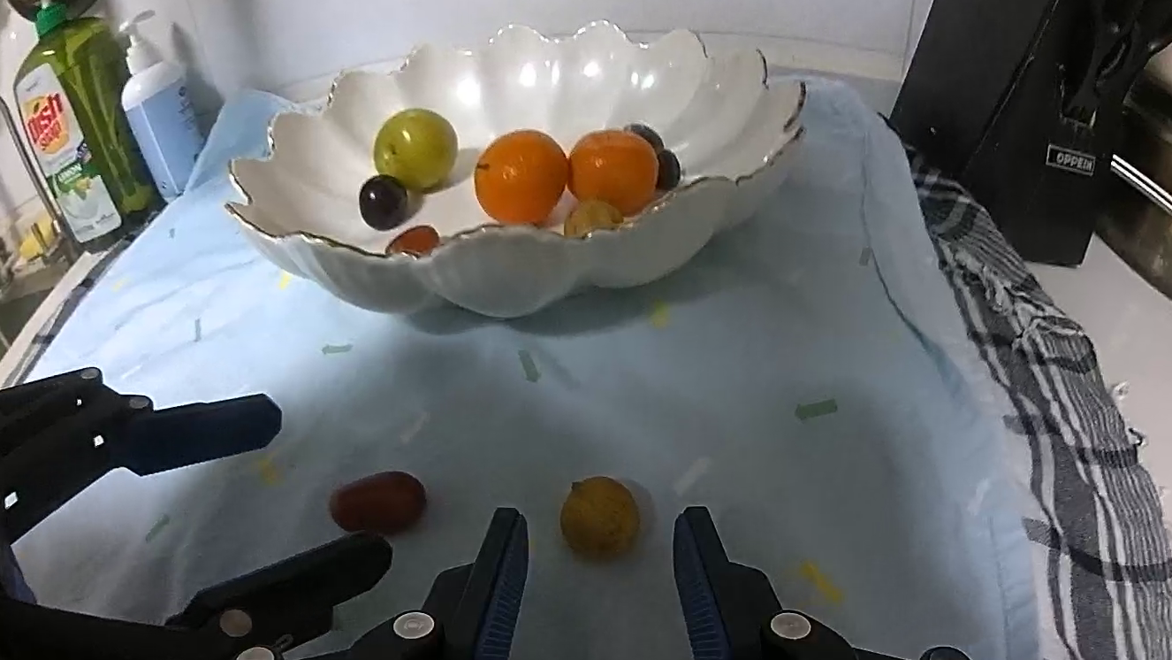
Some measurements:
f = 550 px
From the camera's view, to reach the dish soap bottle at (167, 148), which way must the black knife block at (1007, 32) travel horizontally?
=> left
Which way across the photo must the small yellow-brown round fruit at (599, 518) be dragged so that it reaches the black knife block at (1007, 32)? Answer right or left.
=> right
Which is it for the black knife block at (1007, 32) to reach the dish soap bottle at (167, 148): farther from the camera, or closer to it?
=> farther
